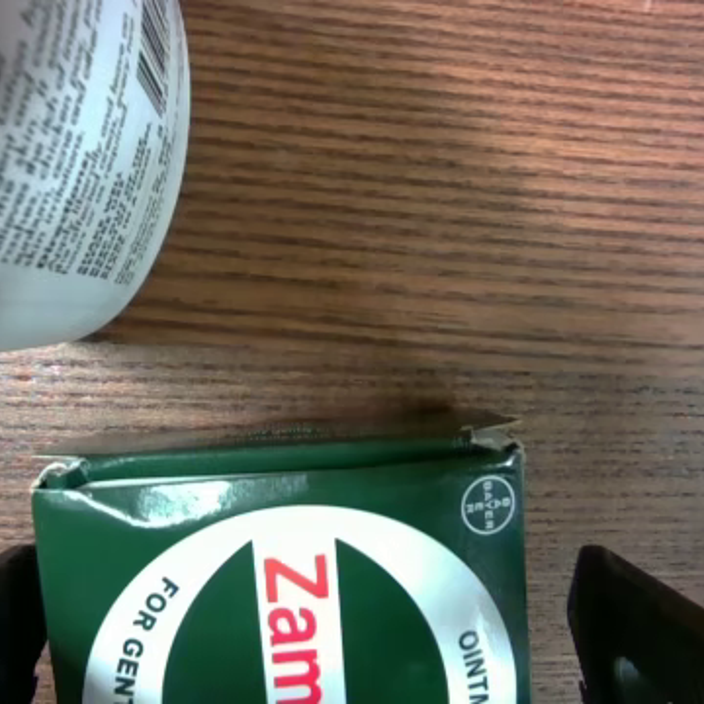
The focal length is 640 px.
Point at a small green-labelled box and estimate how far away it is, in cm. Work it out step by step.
Pixel: (284, 560)
Edges: (39, 571), (522, 556)
Size in pixels = √((522 - 39)² + (571 - 556)²) = 483 px
Actual size ≈ 6.0 cm
Distance from the camera = focal length · actual size / size in pixels = 640 · 6.0 / 483 = 8.0 cm
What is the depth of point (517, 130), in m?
0.10
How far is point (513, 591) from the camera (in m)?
0.08
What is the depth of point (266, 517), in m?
0.08
